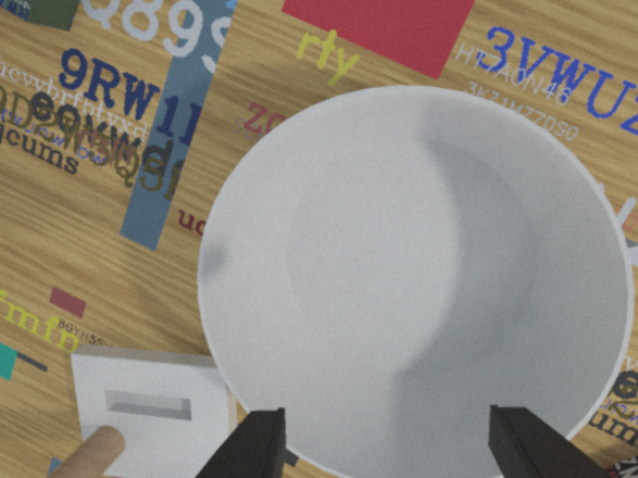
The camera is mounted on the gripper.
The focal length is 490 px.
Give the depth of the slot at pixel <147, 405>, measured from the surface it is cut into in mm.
8
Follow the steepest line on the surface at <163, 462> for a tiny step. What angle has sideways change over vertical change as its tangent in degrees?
90
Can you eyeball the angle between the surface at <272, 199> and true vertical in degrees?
29
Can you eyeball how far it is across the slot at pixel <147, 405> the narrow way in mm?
12
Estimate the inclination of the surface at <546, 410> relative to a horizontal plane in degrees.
81
